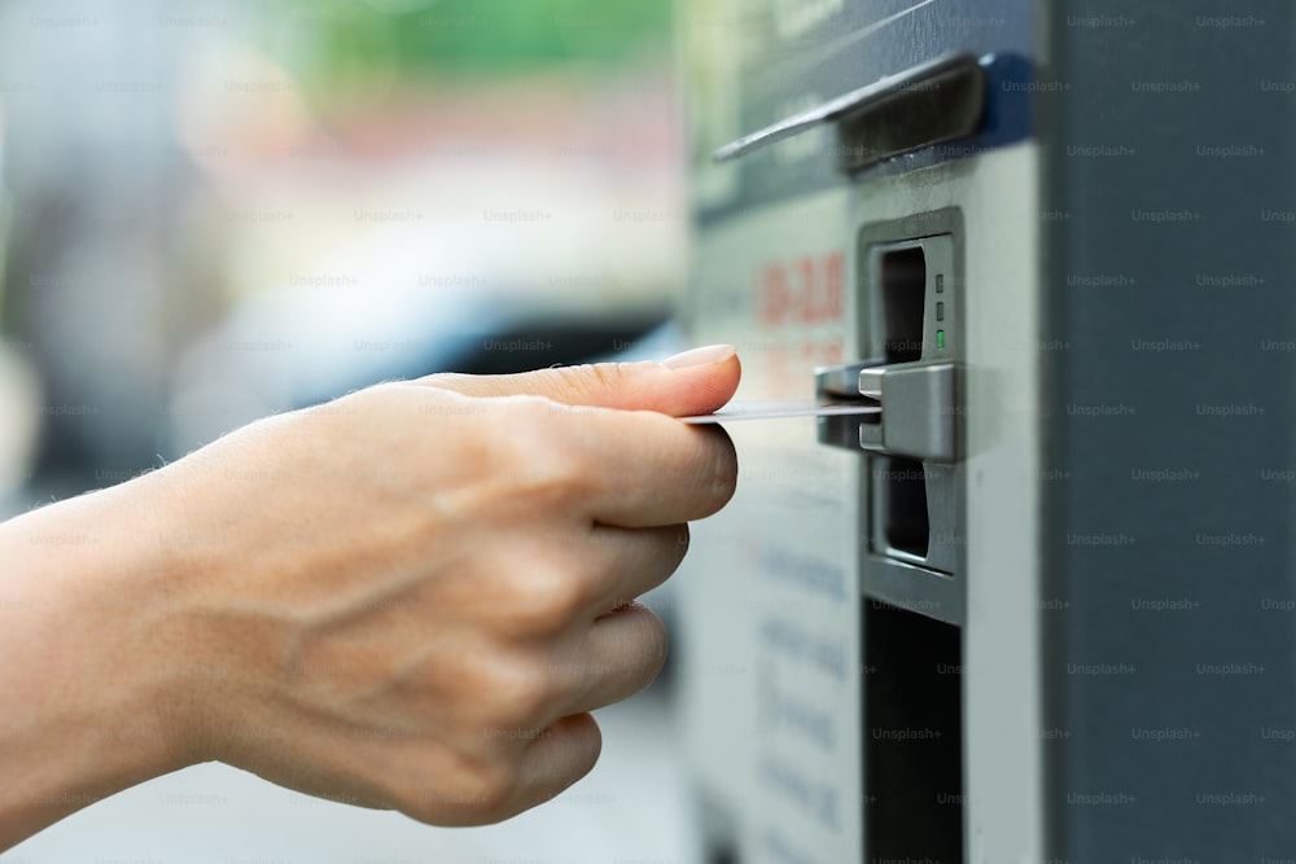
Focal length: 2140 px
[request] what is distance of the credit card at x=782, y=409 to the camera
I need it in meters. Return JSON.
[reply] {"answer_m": 0.406}
